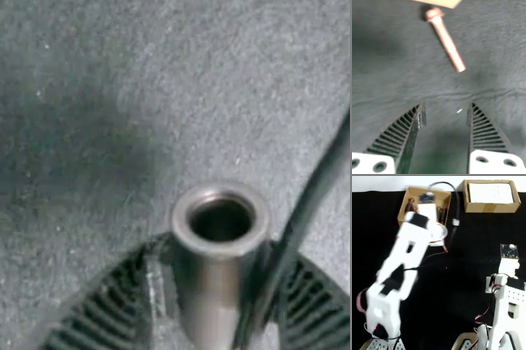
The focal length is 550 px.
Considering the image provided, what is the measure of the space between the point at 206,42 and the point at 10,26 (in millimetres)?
57

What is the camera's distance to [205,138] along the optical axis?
0.167m

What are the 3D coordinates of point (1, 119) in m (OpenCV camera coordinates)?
(-0.050, -0.017, 0.173)

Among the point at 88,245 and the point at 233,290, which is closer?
the point at 233,290

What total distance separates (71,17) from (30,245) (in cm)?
6.9

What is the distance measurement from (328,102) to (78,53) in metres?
0.075

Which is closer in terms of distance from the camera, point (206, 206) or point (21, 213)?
point (206, 206)

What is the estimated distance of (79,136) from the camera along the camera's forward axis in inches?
6.73

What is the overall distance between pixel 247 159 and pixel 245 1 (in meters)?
0.046

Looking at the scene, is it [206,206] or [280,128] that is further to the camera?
[280,128]

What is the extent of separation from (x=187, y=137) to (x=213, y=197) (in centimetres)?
5.7

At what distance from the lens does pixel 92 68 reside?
0.552 feet

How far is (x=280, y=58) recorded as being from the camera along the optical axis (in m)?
0.162

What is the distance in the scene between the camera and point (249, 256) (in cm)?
10.6

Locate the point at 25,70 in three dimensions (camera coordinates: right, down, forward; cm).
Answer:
(-4.3, -3.0, 17.0)

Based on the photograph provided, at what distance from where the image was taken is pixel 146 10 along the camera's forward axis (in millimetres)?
165

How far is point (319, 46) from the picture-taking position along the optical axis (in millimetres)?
160

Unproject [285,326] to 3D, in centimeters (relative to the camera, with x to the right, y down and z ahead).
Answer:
(2.0, 2.8, 10.1)

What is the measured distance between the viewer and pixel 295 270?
4.59 inches

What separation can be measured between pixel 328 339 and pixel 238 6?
0.104m

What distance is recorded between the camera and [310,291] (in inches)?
4.26
